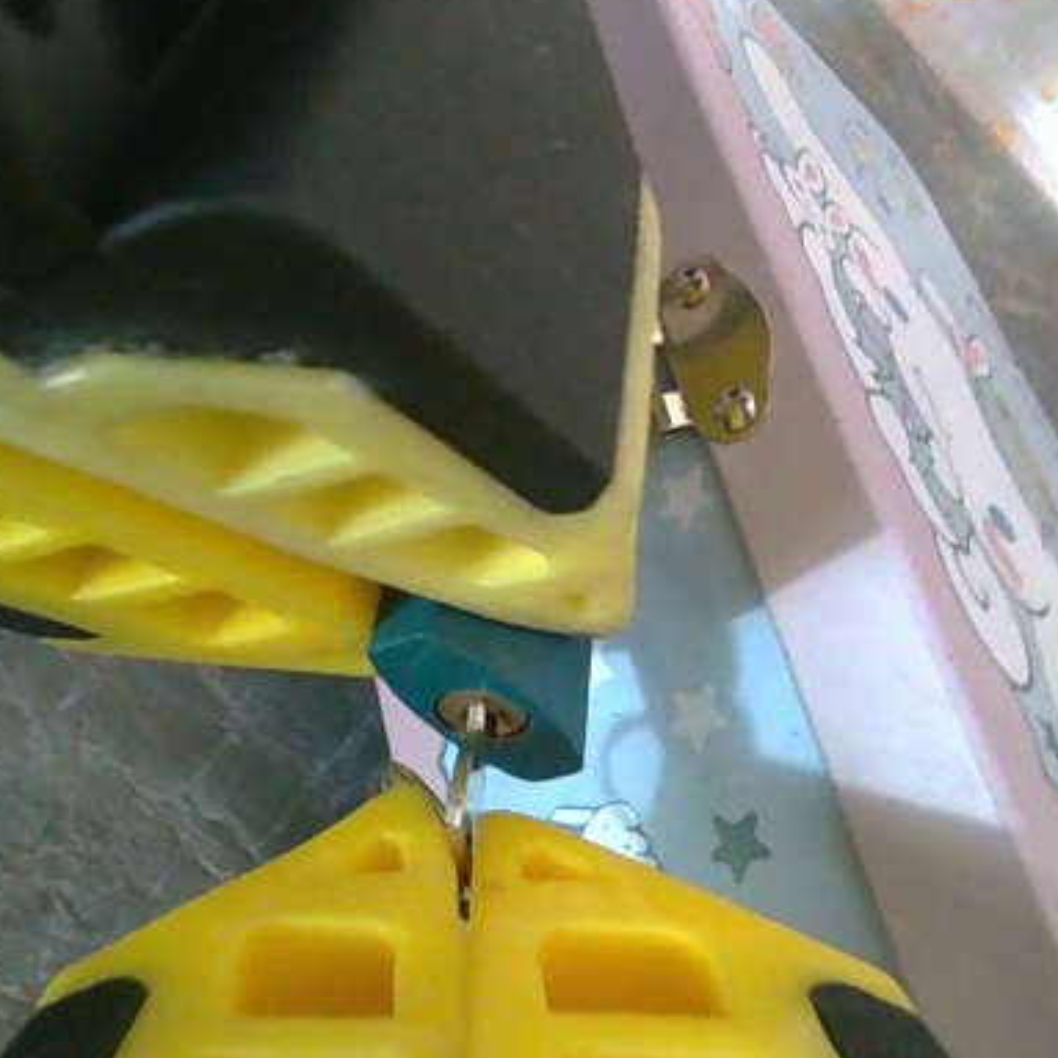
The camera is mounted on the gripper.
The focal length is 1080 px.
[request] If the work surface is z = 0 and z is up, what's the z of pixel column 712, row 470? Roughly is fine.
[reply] It's 93 mm up.
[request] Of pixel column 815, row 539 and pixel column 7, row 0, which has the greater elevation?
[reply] It's pixel column 7, row 0.
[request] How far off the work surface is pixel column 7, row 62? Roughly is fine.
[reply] Its height is 146 mm.
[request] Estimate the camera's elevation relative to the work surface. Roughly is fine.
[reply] The camera is at 174 mm.
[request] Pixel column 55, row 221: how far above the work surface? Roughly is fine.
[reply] Its height is 142 mm.
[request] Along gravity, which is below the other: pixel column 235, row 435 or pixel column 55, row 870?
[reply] Pixel column 55, row 870 is lower.
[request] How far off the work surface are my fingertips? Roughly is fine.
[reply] I'd estimate 88 mm.
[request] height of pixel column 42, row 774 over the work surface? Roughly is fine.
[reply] Its height is 0 mm.
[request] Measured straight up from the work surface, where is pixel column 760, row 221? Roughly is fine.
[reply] It's 109 mm up.
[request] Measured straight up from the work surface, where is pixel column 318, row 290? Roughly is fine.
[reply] Its height is 141 mm.
